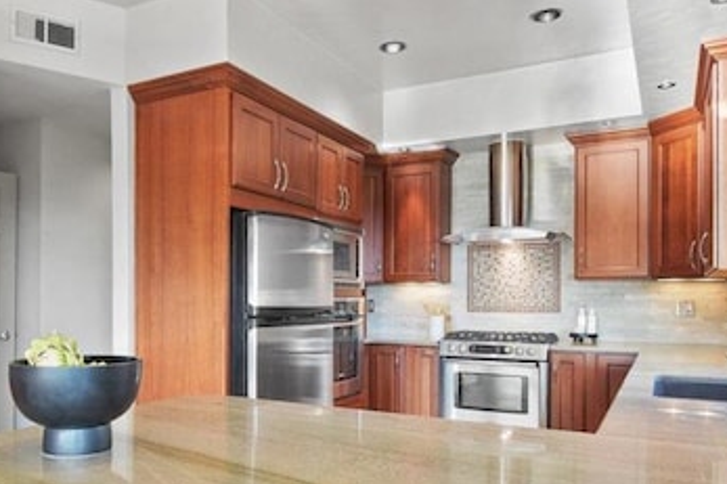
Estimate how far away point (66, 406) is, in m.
1.106
